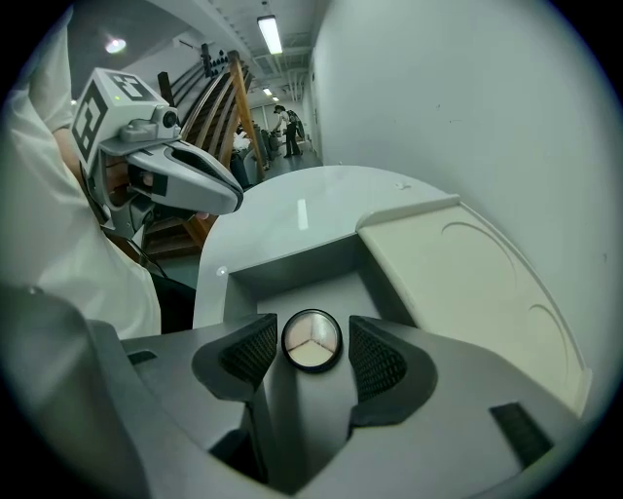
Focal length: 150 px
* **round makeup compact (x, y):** (312, 339)
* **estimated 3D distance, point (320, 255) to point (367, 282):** 5.7 centimeters.
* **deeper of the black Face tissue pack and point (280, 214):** Not in the image.
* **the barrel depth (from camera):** Not in view.
